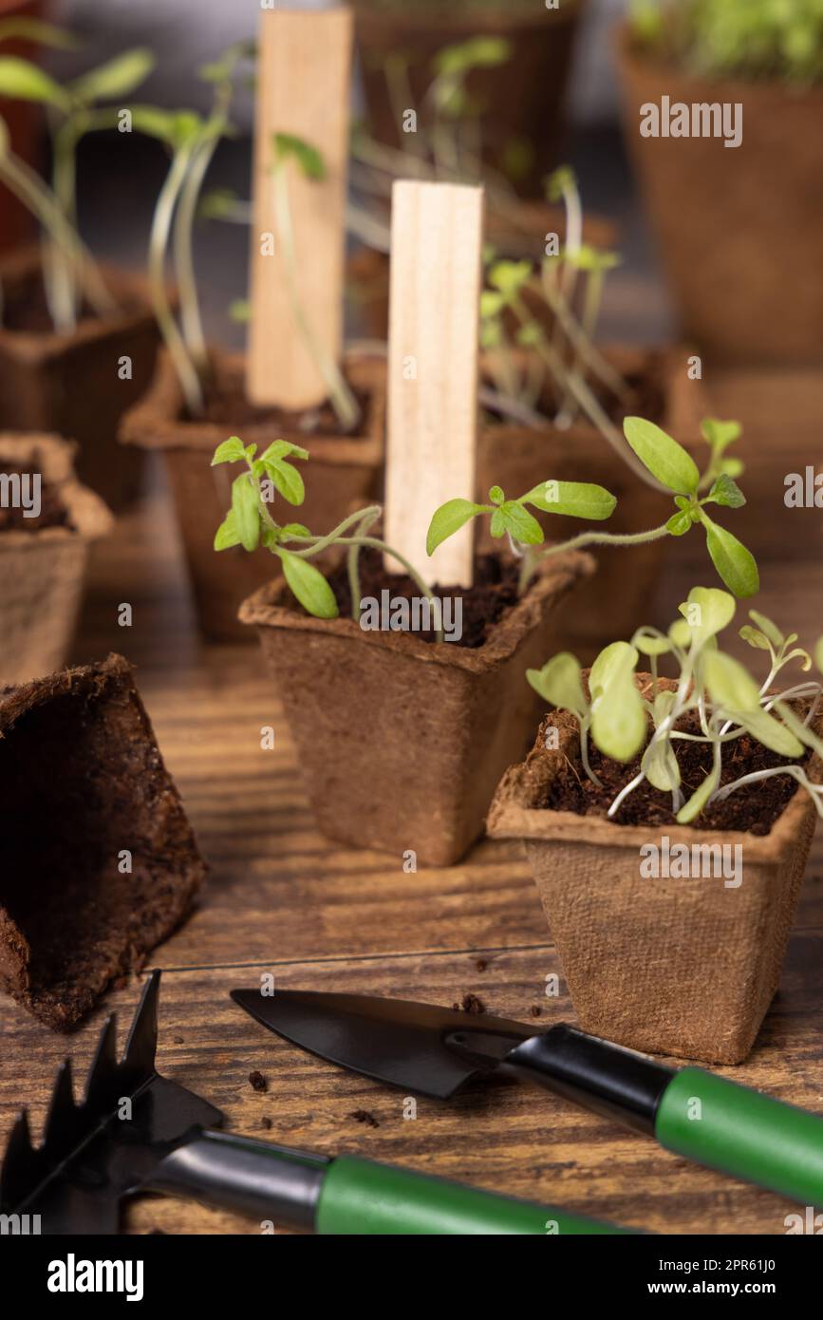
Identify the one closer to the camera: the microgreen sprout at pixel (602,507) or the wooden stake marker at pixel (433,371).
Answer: microgreen sprout
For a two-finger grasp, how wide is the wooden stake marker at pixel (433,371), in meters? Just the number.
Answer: 0.019
